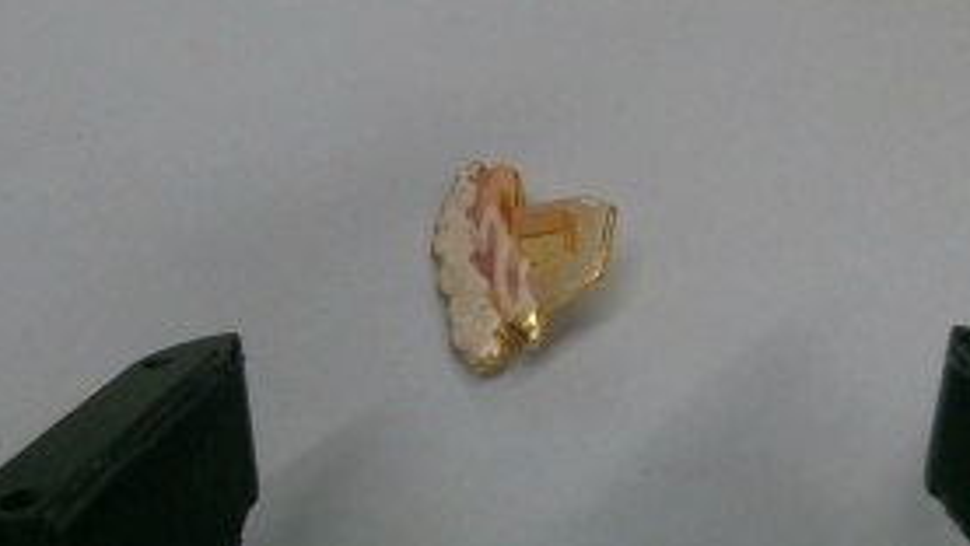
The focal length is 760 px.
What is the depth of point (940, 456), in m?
0.087
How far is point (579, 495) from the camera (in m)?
0.114
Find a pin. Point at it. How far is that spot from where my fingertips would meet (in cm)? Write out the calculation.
Where the fingertips would meet: pixel (576, 369), depth ≈ 11.4 cm
Pin: pixel (520, 253), depth ≈ 12.5 cm
Ahead = object depth − fingertip depth = 12.5 − 11.4 = 1.1 cm
Right of the fingertips ≈ -0.8 cm
Down from the fingertips ≈ -1.8 cm
Total distance = √(ahead² + right² + down²) = √(1.1² + (-0.8)² + (-1.8)²) = 2.3 cm
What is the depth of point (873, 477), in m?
0.117
